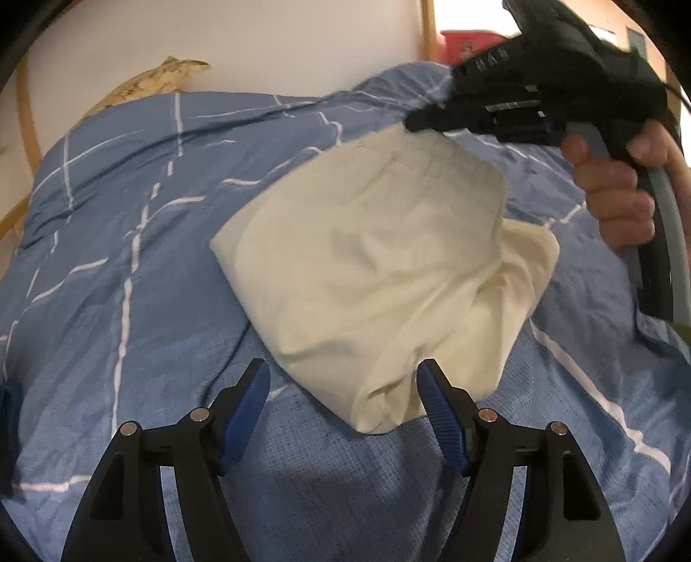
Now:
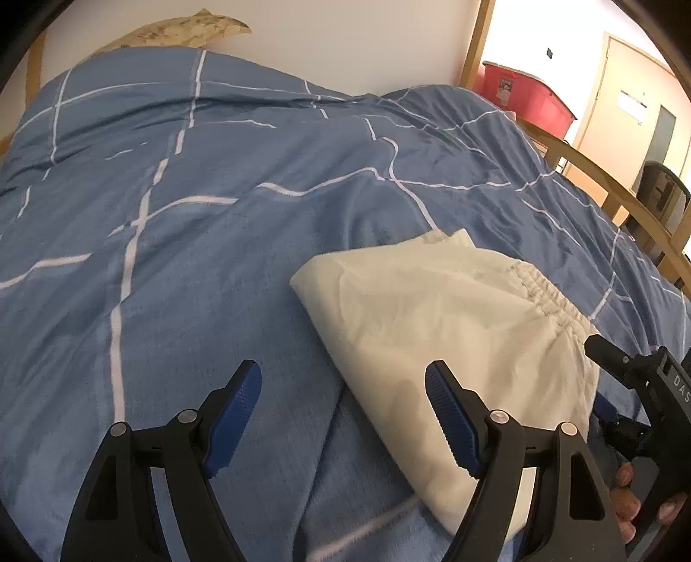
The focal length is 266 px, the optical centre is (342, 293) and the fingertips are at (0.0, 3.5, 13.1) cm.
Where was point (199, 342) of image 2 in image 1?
[180, 286]
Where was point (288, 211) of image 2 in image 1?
[244, 194]
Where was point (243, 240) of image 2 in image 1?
[210, 220]
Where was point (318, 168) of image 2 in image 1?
[270, 160]
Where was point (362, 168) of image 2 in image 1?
[303, 149]
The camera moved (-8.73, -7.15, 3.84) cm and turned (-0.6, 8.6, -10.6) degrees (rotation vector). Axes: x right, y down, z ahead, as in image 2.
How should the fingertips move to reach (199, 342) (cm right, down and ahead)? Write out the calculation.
Match in image 1: (180, 286)
Lens distortion: too large to triangulate
Estimated depth ≈ 14.9 cm
Right of the camera ≈ -9.1 cm
Down from the camera ≈ 3.1 cm
From the fingertips = (right, down, depth) - fingertips = (-9.1, 3.1, 14.9) - (0.0, 3.5, 13.1) = (-9.1, -0.4, 1.8) cm
Between the fingers? no
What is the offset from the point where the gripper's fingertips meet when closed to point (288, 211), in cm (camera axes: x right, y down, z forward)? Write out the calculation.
Match in image 1: (244, 194)
Lens distortion: too large to triangulate
Estimated depth ≈ 23.4 cm
Right of the camera ≈ -5.1 cm
Down from the camera ≈ -7.6 cm
From the fingertips = (right, down, depth) - fingertips = (-5.1, -7.6, 23.4) - (0.0, 3.5, 13.1) = (-5.1, -11.1, 10.3) cm
Between the fingers? no
